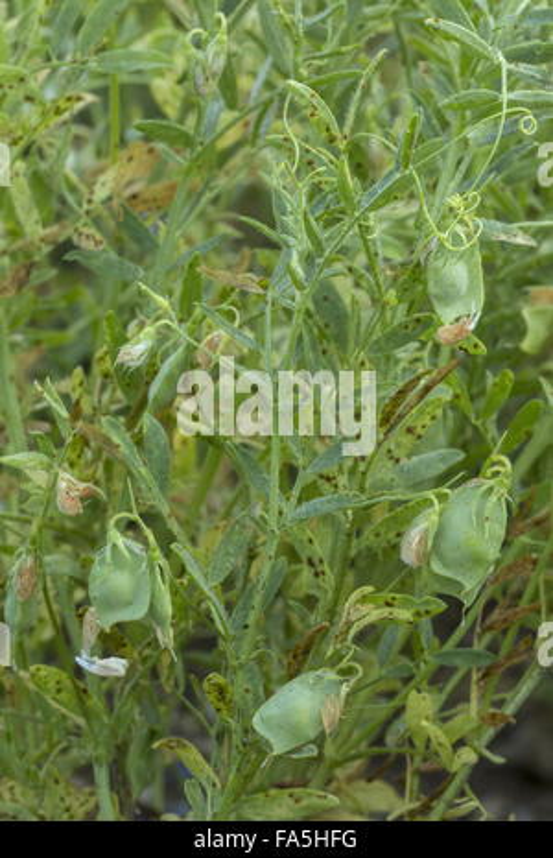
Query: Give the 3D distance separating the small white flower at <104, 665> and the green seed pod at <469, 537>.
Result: 1.9 inches
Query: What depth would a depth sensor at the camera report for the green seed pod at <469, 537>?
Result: 10.0 inches
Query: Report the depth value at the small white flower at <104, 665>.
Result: 10.4 inches
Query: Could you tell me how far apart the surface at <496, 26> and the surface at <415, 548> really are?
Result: 2.6 inches
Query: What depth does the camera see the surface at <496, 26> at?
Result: 10.6 inches
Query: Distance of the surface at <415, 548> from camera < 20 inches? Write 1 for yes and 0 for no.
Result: 1
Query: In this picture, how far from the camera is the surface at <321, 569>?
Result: 11.3 inches
